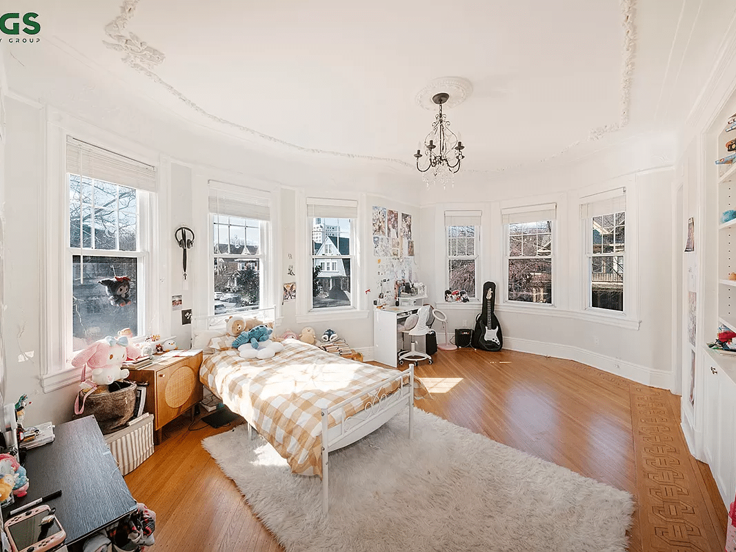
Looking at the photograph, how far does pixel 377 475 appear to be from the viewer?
7.46ft

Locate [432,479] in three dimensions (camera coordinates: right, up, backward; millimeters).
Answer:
(429, -1341, -2236)

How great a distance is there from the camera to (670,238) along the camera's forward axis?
3681 mm

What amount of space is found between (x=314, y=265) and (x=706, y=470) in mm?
4143

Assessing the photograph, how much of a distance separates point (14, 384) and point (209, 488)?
1.39 metres

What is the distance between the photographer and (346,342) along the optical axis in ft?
15.9

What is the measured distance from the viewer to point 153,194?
3.15 m

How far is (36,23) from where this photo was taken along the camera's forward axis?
1819 millimetres

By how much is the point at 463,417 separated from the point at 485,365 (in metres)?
1.68

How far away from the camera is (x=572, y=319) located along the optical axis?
15.9 feet

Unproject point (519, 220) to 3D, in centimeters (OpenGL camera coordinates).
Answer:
(237, 87, -529)

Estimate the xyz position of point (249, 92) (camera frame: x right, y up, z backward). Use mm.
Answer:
(-940, 1454, -2692)

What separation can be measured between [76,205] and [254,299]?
1.93 metres

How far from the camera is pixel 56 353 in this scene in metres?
2.38

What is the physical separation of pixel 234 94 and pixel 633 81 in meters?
3.07

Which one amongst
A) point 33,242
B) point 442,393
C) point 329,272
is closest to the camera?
point 33,242

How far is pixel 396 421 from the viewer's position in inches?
119

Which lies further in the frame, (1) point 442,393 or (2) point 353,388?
(1) point 442,393

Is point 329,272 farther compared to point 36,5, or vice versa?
point 329,272

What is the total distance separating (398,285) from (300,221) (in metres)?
1.87

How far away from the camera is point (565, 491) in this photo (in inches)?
82.6

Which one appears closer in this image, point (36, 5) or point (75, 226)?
point (36, 5)

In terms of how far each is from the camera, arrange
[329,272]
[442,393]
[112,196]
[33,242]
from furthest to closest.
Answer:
[329,272] > [442,393] > [112,196] > [33,242]
